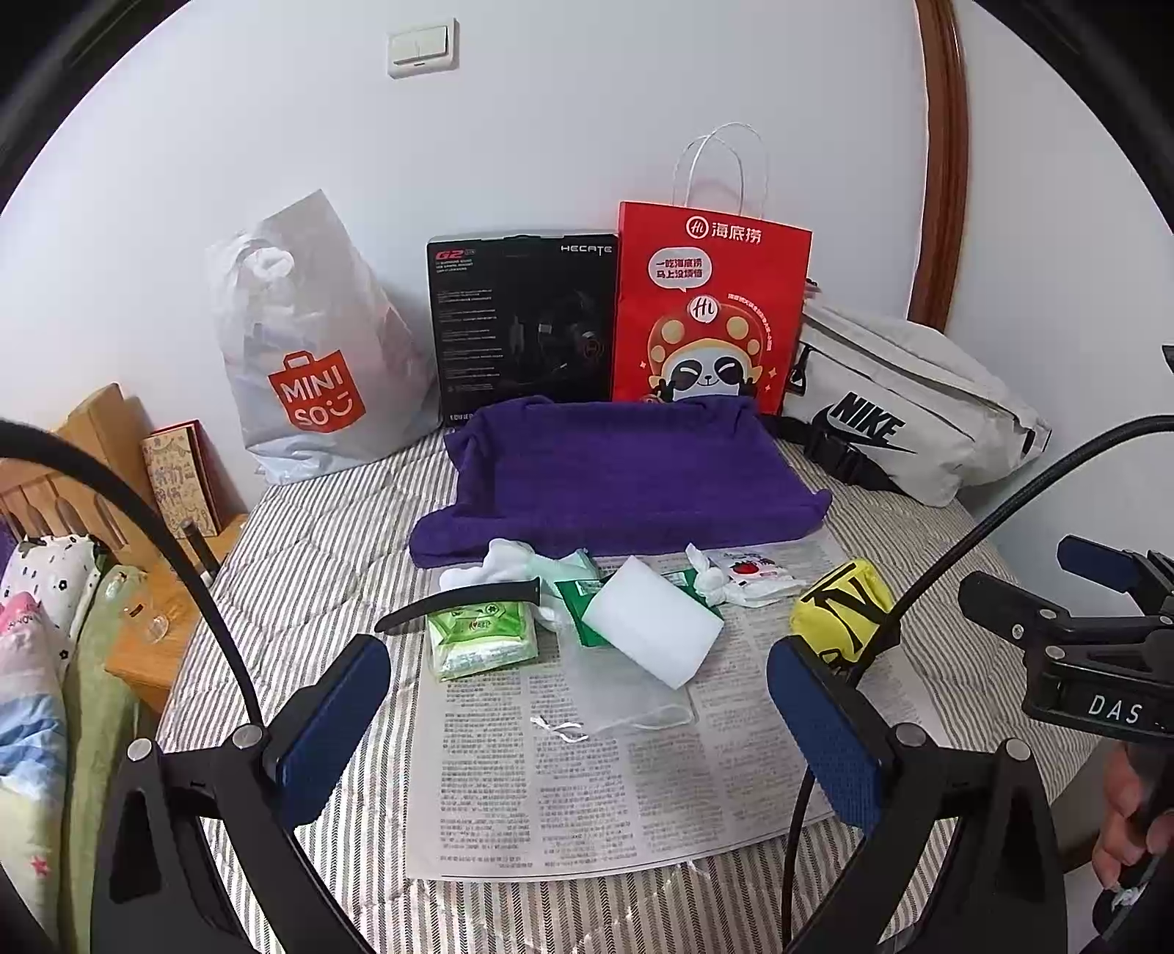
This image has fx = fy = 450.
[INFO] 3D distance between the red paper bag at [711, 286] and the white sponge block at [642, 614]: 38.8 cm
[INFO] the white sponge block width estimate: 5.5 cm
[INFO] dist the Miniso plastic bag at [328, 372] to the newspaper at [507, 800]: 39.8 cm
